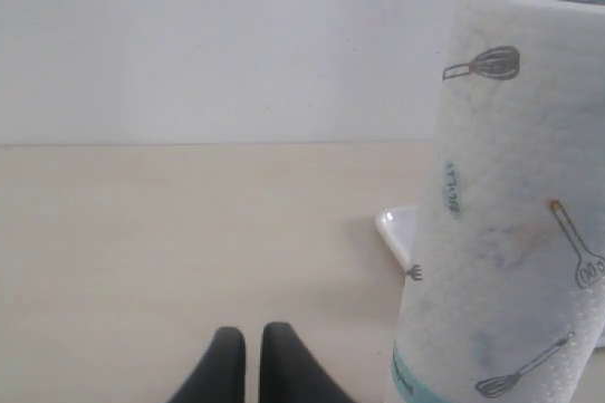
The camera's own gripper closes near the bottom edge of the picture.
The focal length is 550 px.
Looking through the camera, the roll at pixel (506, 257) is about 197 mm away.
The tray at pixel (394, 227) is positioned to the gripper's right.
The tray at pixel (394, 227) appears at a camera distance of 499 mm.
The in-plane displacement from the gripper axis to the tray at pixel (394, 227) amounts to 127 mm right and 90 mm down.
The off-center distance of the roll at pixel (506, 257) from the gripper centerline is 89 mm right.
